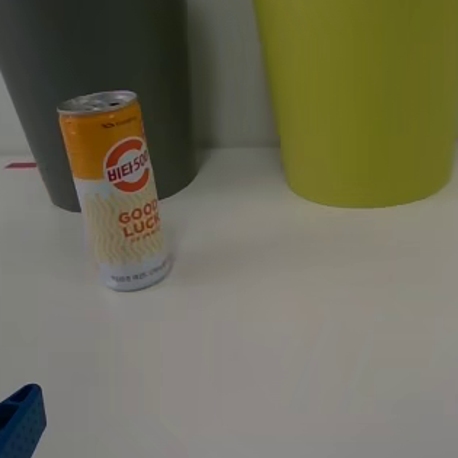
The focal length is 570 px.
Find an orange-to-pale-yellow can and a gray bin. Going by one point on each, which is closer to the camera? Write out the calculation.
Orange-to-pale-yellow can: at (119, 188), depth ≈ 37.3 cm
Gray bin: at (89, 66), depth ≈ 48.5 cm
Comparison: 37.3 < 48.5
Closer: orange-to-pale-yellow can
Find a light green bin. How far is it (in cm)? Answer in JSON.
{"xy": [367, 51], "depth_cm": 43.3}
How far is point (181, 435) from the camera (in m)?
0.286
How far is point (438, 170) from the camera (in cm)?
50.7
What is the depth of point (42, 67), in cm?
48.4
